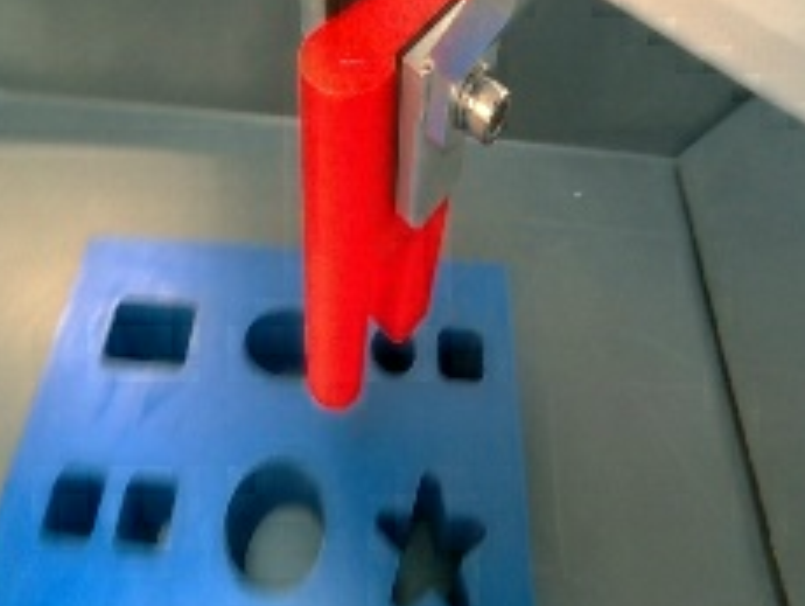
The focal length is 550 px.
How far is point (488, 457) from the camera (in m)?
0.246
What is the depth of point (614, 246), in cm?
36.2
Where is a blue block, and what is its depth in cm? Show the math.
Position in the image: (173, 411)
Opposite edges: (8, 479), (523, 479)
Apparent size = 523 - 8 = 515 px
Physical size ≈ 22.8 cm
Depth = focal length · physical size / apparent size = 550 · 22.8 / 515 = 24.3 cm
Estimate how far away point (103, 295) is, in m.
0.284
